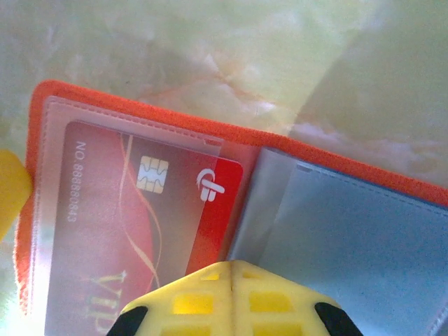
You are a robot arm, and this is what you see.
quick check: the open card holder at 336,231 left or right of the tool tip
Right.
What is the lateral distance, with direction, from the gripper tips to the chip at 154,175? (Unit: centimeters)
2.5cm to the left.
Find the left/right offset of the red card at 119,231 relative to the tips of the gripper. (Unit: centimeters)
3.9cm to the left.
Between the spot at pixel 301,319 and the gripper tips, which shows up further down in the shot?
The spot at pixel 301,319.
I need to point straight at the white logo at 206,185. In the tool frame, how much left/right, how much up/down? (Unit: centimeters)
0.8cm to the left; 3.0cm up.
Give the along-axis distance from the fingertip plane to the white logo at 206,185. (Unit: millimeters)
8mm.
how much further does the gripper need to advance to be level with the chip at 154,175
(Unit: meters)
0.009m.
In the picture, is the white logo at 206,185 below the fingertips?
No.
